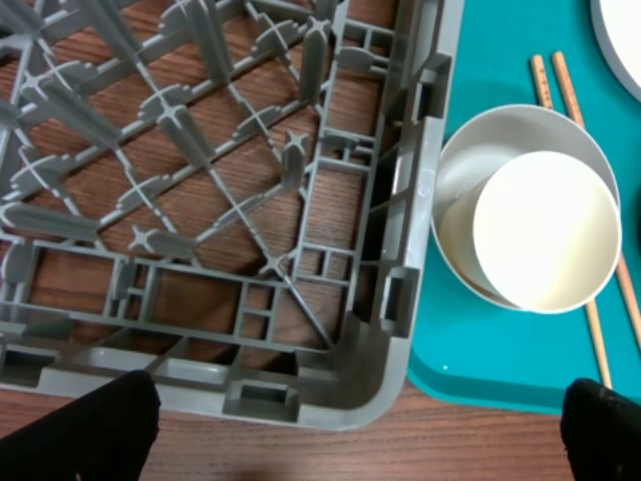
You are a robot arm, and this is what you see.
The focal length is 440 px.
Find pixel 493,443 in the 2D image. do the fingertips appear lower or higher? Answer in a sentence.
The fingertips are higher in the 2D image.
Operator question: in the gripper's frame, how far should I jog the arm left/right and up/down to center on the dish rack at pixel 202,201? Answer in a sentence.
In the gripper frame, pointing the fingers straight at the dish rack at pixel 202,201 calls for a shift of 9.6 cm to the left and 2.1 cm down.
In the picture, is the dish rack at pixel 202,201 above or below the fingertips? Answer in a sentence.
The dish rack at pixel 202,201 appears above the fingertips in the picture.
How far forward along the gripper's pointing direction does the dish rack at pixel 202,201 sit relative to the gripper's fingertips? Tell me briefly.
The dish rack at pixel 202,201: 17.5 cm.
